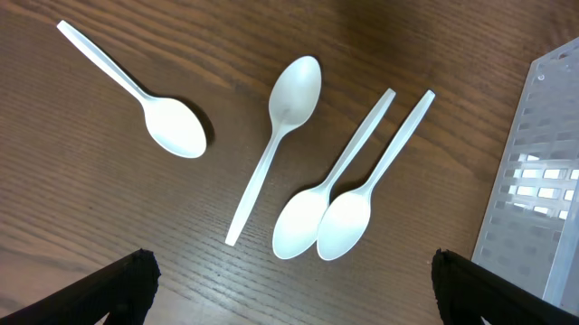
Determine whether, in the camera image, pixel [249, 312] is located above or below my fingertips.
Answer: Below.
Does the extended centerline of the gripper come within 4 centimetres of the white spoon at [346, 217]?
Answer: No.
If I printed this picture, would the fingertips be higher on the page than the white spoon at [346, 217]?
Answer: No.
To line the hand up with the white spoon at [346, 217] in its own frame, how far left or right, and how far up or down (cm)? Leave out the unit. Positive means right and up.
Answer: 4.6, -7.3
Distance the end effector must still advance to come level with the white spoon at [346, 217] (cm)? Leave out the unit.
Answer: 12.5
